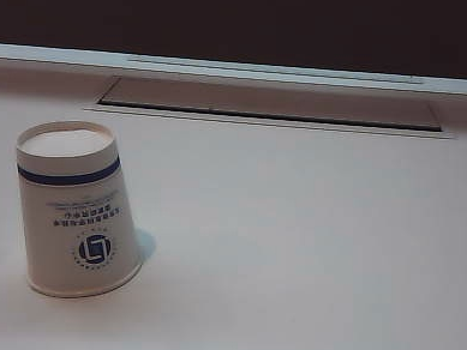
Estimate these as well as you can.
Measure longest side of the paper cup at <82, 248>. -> 4.1 inches
